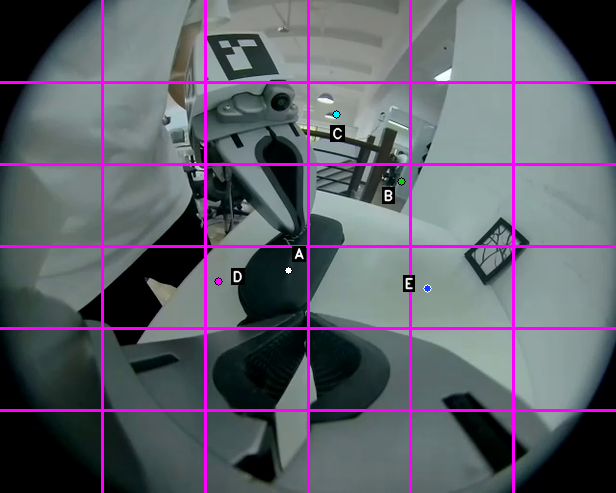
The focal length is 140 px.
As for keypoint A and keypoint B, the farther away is keypoint B.
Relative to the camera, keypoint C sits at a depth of 409.8cm.
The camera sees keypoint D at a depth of 15.9cm.
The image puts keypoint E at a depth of 19.7cm.
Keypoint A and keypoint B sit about 539.9cm from each other.
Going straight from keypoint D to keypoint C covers 618.7cm.
